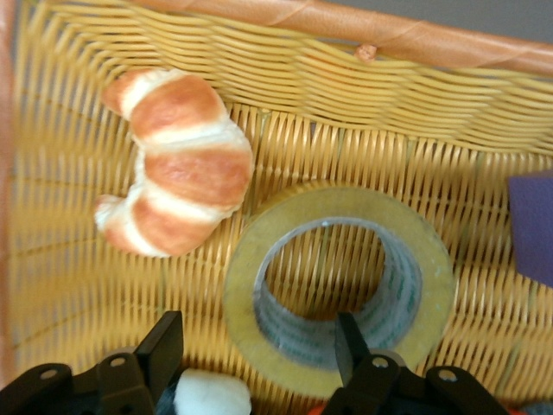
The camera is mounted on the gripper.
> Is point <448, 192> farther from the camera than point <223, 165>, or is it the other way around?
point <448, 192>
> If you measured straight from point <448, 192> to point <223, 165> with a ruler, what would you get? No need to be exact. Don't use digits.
fourteen centimetres
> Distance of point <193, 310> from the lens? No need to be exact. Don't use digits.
twenty-two centimetres
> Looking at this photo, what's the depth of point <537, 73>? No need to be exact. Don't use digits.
fourteen centimetres
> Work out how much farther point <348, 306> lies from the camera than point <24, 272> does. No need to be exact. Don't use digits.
five centimetres
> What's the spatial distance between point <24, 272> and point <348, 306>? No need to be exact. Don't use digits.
eighteen centimetres
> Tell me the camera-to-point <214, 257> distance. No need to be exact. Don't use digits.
twenty-one centimetres
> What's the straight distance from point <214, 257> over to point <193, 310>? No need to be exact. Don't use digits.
four centimetres
